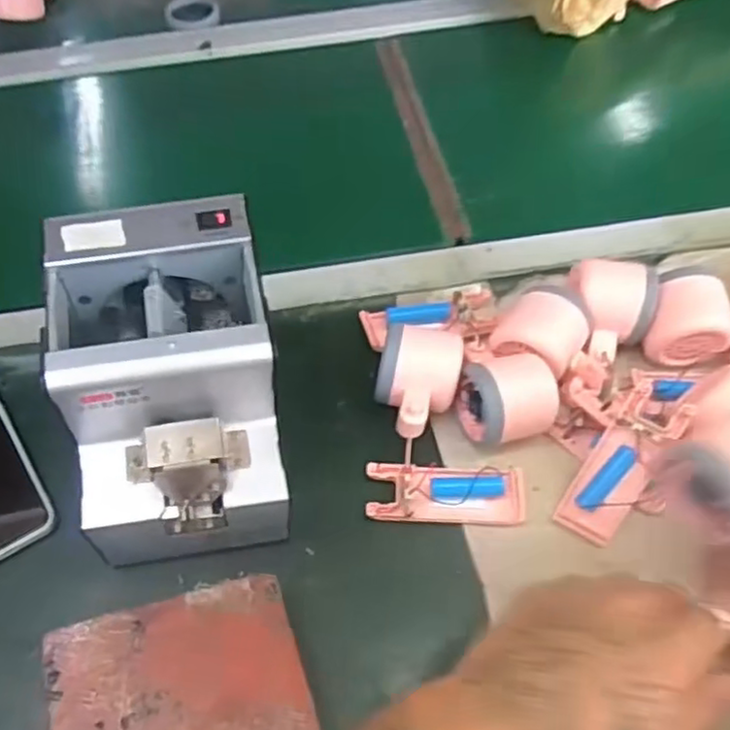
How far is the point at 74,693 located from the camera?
346mm

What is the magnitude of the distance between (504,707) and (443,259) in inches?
15.22

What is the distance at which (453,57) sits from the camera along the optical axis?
0.764 m

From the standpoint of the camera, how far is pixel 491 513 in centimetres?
46.8

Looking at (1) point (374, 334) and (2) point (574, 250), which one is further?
(2) point (574, 250)

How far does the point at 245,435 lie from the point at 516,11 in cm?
58.5

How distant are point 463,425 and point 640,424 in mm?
113

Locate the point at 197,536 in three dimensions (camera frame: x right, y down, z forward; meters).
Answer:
(-0.106, 0.108, 0.409)

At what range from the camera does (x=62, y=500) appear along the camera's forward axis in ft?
1.445

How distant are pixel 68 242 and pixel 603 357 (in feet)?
1.228

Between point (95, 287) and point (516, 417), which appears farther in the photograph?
point (516, 417)

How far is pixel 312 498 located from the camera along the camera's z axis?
475mm

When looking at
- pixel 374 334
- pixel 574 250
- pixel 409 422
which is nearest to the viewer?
pixel 409 422

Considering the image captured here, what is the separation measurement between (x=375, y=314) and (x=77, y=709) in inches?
13.91

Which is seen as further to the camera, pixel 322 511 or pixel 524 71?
pixel 524 71

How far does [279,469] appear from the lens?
0.396 meters

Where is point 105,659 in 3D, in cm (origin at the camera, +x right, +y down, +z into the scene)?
(-14.9, 16.9, 35.7)

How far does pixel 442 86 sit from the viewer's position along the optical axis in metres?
0.734

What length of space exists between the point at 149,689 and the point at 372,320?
315 millimetres

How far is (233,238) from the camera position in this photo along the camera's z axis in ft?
1.347

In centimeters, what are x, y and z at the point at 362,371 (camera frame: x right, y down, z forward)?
(-0.4, 0.7, 53.7)

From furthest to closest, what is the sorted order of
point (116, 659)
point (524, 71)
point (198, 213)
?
point (524, 71)
point (198, 213)
point (116, 659)

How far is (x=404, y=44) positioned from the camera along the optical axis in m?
0.761
